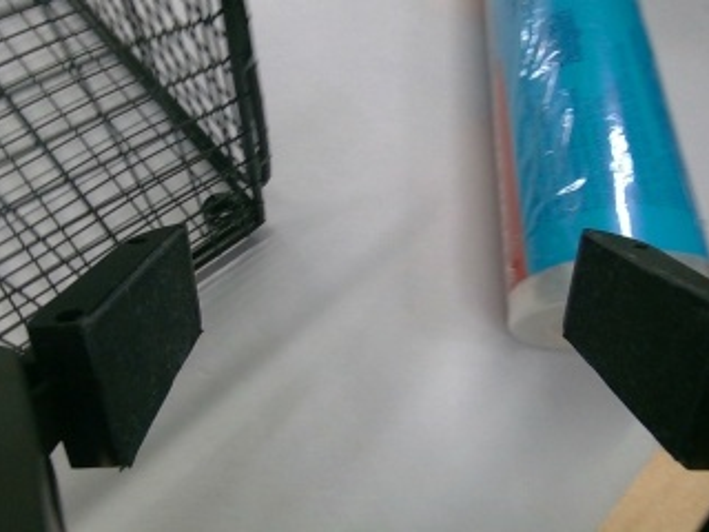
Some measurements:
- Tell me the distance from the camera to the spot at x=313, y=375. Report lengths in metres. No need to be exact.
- 0.17 m
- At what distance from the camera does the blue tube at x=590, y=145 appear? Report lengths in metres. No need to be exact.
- 0.15 m
